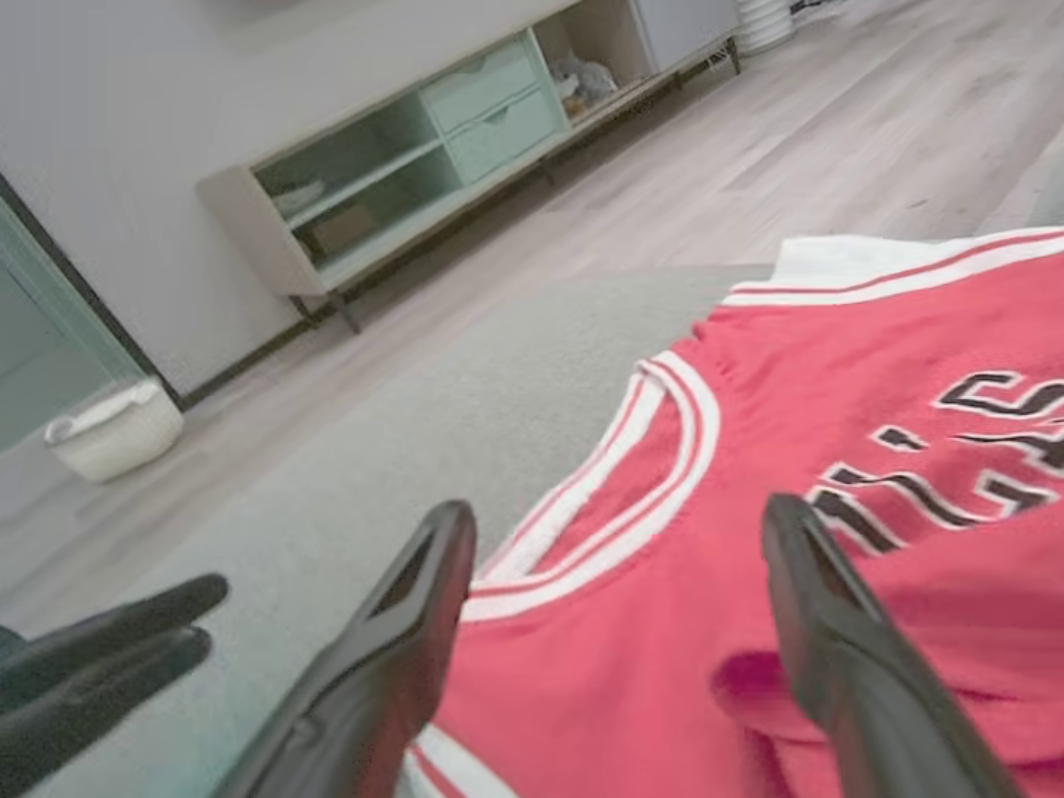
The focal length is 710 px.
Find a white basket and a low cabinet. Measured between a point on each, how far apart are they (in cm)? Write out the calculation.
White basket: pixel (113, 429), depth ≈ 172.7 cm
Low cabinet: pixel (461, 134), depth ≈ 204.3 cm
Offset in the image plane ≈ 117.6 cm
Depth offset = 204.3 - 172.7 = 31.6 cm
Total distance = √(offset in the image plane² + depth offset²) = √(117.6² + 31.6²) = 121.8 cm
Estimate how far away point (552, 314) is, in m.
0.494
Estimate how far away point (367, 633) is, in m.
0.083
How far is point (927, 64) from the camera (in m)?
1.916
